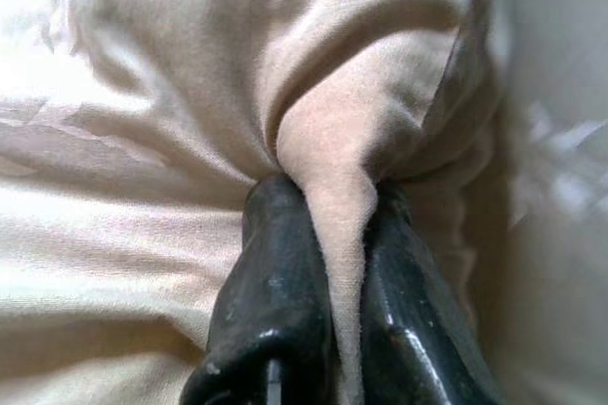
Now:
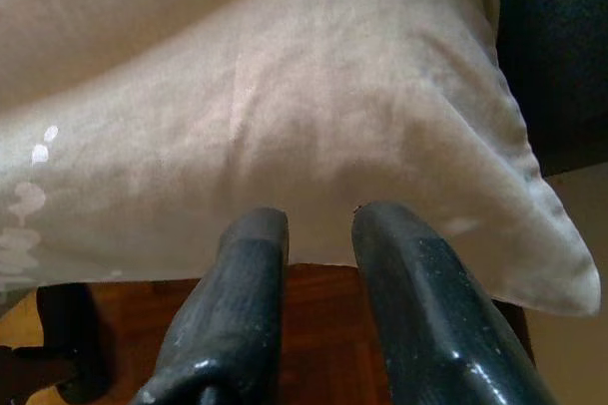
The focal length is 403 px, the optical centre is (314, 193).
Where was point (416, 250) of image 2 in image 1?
on the gripper
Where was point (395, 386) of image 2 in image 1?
on the gripper
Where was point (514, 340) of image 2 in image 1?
on the gripper
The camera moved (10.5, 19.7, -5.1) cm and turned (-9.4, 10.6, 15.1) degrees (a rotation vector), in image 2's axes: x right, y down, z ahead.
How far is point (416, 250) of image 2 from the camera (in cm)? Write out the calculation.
In image 1: it moves with the camera, so can't triangulate
Depth ≈ 7.1 cm
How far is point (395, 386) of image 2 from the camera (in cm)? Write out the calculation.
In image 1: it moves with the camera, so can't triangulate
Depth ≈ 6.9 cm
